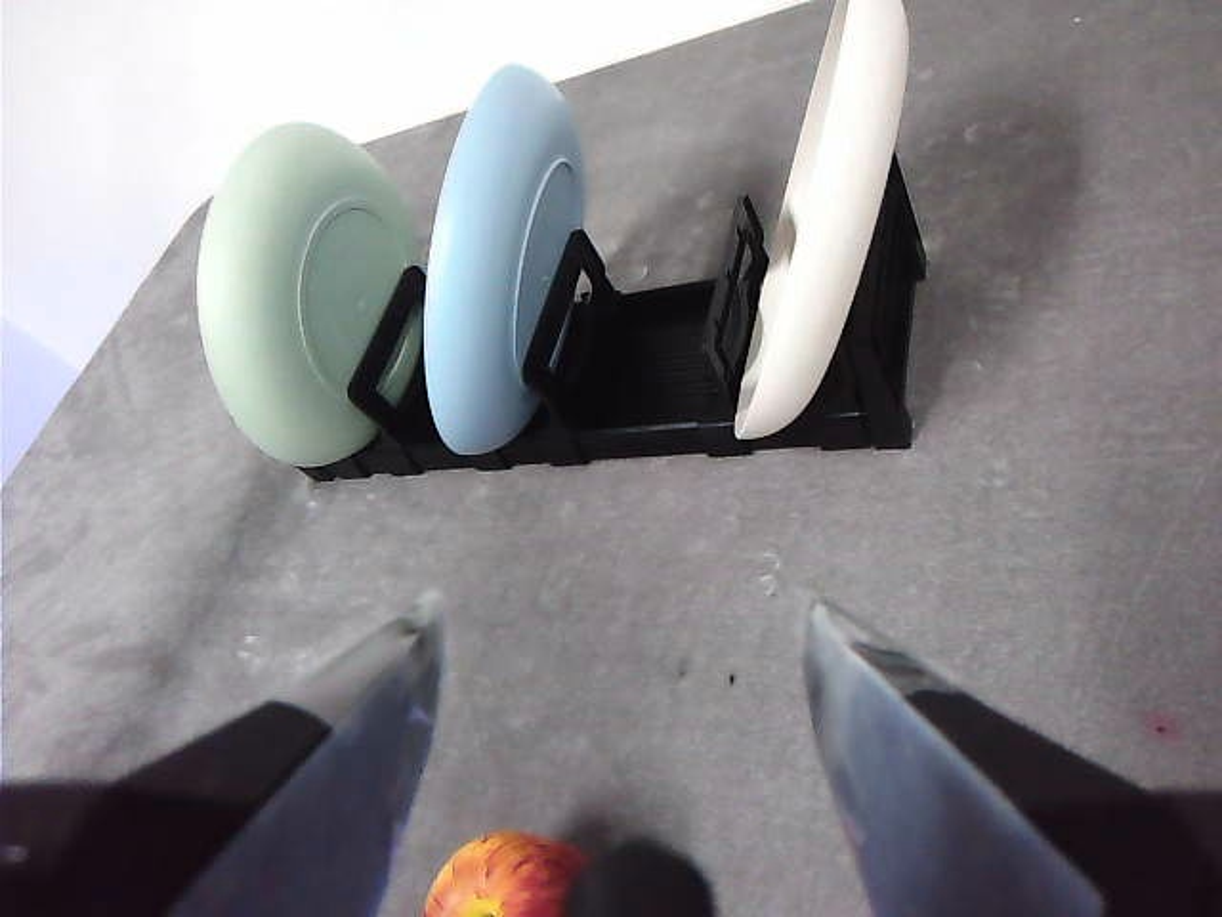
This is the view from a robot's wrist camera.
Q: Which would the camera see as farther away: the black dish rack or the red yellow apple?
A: black dish rack
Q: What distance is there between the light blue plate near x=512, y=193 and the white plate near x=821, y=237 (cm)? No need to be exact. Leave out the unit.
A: 15
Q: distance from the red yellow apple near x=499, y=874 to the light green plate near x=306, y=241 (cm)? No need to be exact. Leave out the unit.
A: 32
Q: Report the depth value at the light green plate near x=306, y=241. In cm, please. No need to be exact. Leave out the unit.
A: 45
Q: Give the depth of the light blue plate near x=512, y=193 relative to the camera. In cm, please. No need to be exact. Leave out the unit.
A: 37
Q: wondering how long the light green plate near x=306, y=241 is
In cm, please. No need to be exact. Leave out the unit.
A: 18
